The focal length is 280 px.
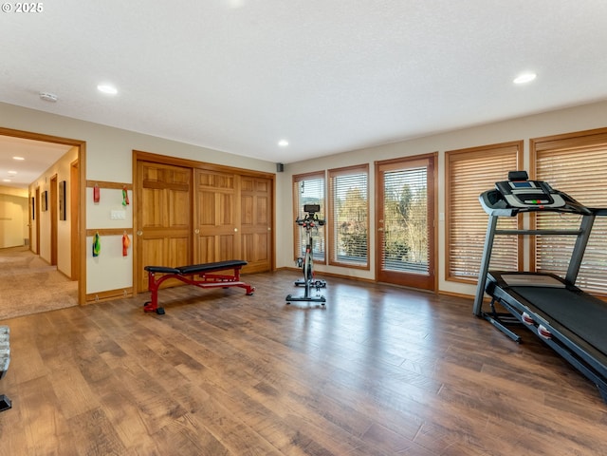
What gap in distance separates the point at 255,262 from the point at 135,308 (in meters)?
2.86

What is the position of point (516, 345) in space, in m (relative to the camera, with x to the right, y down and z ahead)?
(1.99, 1.10, 2.60)

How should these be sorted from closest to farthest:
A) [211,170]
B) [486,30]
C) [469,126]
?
[486,30], [469,126], [211,170]

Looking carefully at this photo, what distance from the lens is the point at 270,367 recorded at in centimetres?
221

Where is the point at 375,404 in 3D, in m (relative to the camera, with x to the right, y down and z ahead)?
(0.45, 1.12, 1.76)

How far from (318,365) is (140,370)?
4.59ft

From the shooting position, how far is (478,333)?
2.85 metres

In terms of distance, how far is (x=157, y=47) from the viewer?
222cm

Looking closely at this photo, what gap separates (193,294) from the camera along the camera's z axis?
14.5 feet

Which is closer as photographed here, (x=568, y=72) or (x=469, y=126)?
(x=568, y=72)

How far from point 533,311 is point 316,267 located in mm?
4040

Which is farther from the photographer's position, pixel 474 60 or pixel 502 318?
pixel 502 318

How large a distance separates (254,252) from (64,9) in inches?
194

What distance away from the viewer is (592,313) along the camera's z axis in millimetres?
2410

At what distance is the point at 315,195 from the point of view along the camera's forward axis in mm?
6117

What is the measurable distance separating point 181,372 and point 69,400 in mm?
674

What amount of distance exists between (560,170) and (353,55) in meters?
3.19

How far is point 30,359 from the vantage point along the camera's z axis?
2.35 metres

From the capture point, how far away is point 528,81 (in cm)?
277

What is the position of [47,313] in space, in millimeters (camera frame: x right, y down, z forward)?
(-3225, 1083, 3498)

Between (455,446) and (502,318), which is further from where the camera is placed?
(502,318)

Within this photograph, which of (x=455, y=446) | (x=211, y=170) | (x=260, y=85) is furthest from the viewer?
(x=211, y=170)

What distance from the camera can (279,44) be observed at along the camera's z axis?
2191mm
